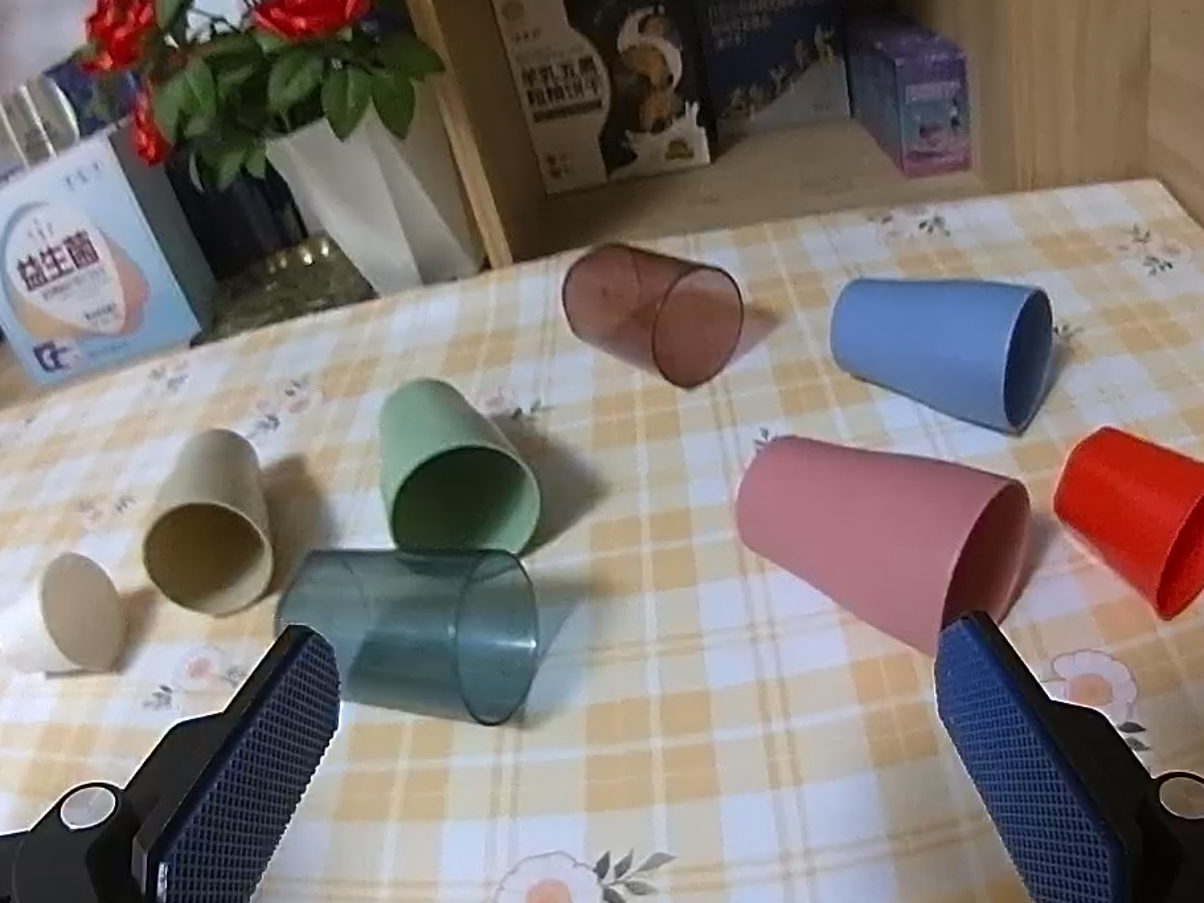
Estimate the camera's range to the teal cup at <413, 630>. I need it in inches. Approximately 11.2 in
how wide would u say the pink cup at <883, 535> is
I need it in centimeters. Approximately 6.5 cm
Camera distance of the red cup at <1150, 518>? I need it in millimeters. Approximately 262 mm
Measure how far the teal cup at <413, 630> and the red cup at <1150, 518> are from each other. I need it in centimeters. Approximately 28.0 cm
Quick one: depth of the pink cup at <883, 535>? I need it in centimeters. Approximately 27.8 cm
